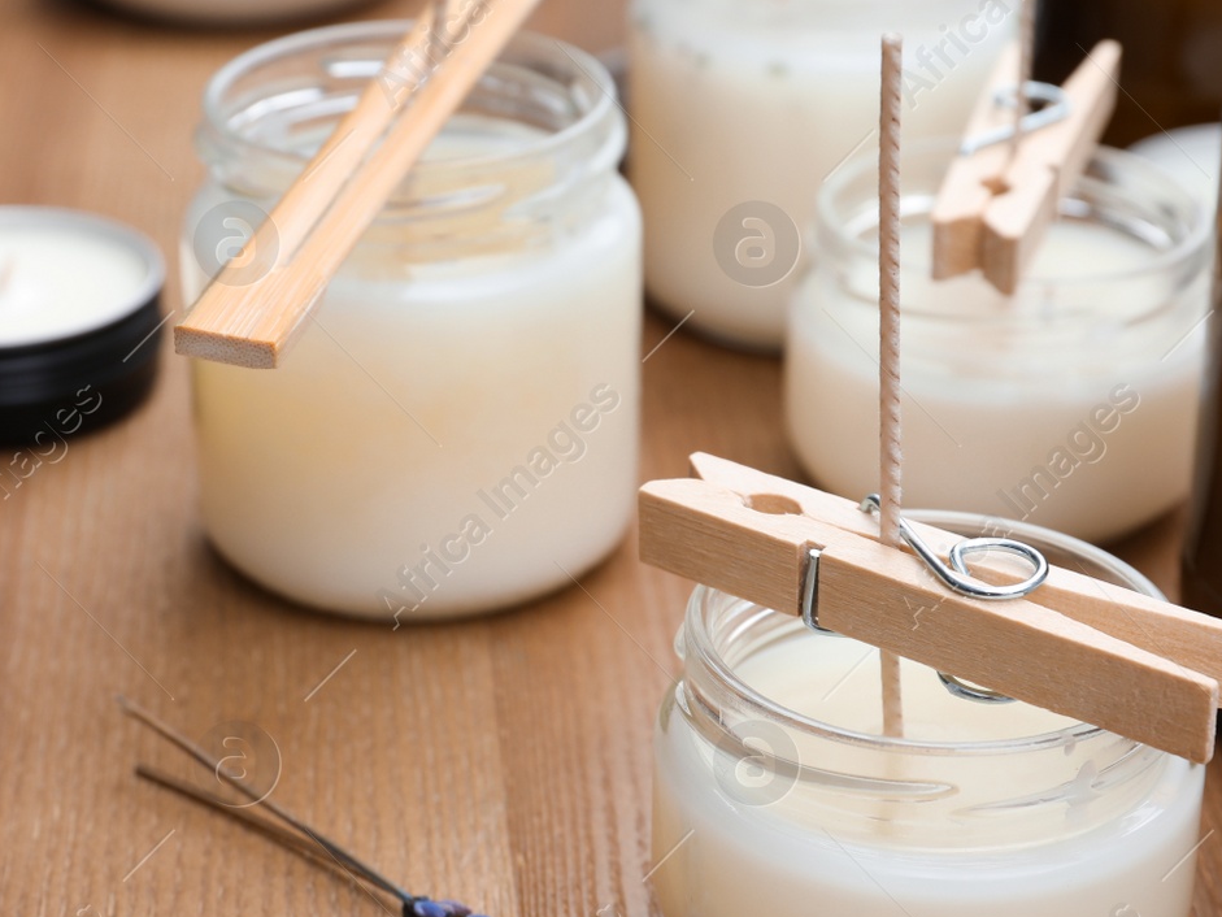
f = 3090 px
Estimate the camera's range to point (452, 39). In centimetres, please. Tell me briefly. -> Point (452, 39) appears at a camera distance of 42.6 cm.
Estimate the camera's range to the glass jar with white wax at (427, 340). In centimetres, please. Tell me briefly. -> The glass jar with white wax at (427, 340) appears at a camera distance of 41.7 cm.
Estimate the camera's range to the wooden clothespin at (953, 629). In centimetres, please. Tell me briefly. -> The wooden clothespin at (953, 629) appears at a camera distance of 33.5 cm.
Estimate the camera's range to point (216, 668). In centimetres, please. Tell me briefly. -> Point (216, 668) appears at a camera distance of 42.7 cm.
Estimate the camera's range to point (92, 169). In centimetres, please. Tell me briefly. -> Point (92, 169) appears at a camera distance of 56.3 cm.
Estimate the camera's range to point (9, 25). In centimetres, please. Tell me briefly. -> Point (9, 25) appears at a camera distance of 62.7 cm.
